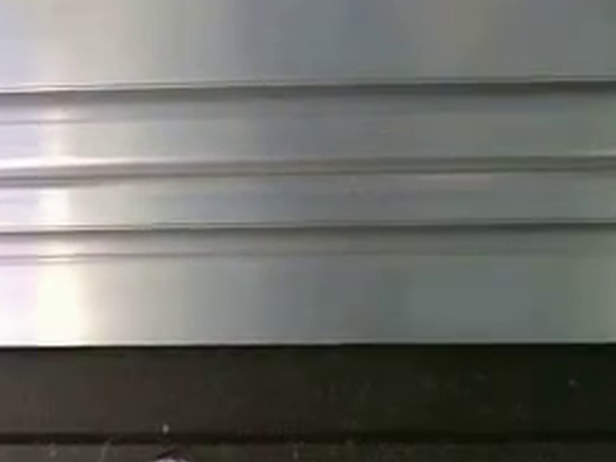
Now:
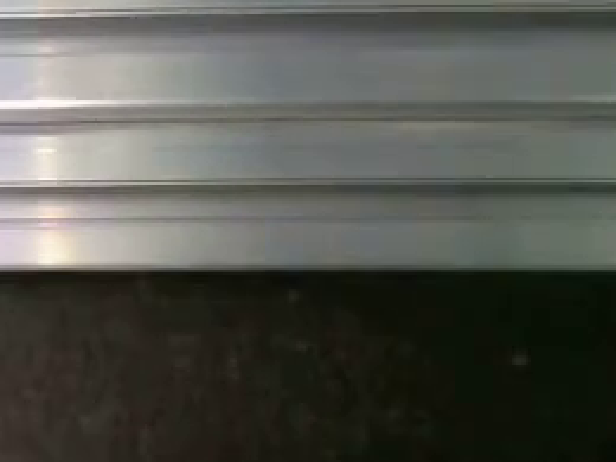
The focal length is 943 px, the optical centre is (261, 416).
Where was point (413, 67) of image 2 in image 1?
[447, 126]
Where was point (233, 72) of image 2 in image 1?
[298, 131]
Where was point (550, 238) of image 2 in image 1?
[561, 266]
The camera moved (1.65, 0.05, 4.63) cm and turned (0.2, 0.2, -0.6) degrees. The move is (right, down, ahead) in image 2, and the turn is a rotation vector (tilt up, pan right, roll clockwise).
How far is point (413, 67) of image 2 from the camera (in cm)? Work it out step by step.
Match in image 1: (447, 126)
Lens distortion: small
Corrected for the turn = (447, 126) rotated by (-0.2, -0.2, 0.6) degrees = (446, 132)
Shift in y = 132 − 67 = 65 px
Pixels from centre = 132 − 416 = -284 px
Depth = (focal length × move down − pixels from centre × move ahead) ÷ shift = (943 × 0.05 − (-284) × 4.63) ÷ 65 = (47.15 − (-1314.92)) ÷ 65 = 1362.07 ÷ 65 = 21.0 cm
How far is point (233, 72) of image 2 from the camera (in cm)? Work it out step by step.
Match in image 1: (298, 131)
Lens distortion: small
Corrected for the turn = (298, 131) rotated by (-0.2, -0.2, 0.6) degrees = (298, 135)
Shift in x = 298 − 233 = 65 px
Pixels from centre = 298 − 261 = 37 px
Depth = (focal length × move right − pixels from centre × move ahead) ÷ shift = (943 × 1.65 − 37 × 4.63) ÷ 65 = (1555.95 − 171.31) ÷ 65 = 1384.64 ÷ 65 = 21.3 cm
